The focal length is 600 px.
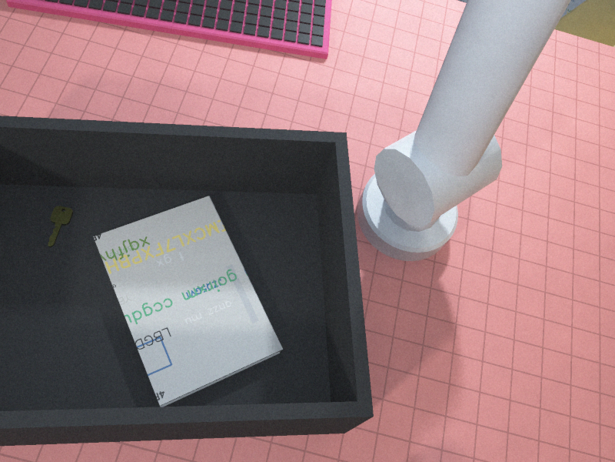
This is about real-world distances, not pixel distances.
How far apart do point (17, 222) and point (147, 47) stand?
0.971 feet

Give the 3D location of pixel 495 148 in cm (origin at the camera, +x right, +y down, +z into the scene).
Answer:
(19.7, -8.6, 62.7)

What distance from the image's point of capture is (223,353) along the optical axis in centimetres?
63.4

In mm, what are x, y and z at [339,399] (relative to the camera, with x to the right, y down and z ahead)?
(32, 169, 605)

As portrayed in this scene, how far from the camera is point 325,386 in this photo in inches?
25.65

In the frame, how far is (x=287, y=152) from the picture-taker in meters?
0.663

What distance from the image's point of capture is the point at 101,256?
658 millimetres

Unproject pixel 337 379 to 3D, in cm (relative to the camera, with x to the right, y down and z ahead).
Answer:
(3.0, 15.3, 61.7)

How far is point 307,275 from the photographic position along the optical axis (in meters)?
0.704

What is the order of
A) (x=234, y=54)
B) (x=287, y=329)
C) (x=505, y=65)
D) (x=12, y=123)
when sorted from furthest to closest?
(x=234, y=54) > (x=287, y=329) > (x=12, y=123) > (x=505, y=65)

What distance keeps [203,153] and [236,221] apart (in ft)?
0.332

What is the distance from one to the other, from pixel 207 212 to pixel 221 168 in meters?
0.056

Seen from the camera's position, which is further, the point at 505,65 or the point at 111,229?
the point at 111,229

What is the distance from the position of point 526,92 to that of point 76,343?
703 mm

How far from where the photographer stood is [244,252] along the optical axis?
2.309 ft

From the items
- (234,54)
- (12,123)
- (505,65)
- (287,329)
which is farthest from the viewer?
(234,54)

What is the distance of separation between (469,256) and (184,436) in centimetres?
40.1

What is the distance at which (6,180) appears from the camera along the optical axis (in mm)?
684

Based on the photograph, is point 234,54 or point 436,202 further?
point 234,54

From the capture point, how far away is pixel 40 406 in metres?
0.598

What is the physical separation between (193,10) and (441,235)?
0.459 meters

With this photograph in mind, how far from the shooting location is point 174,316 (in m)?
0.643

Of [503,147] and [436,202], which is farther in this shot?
[503,147]
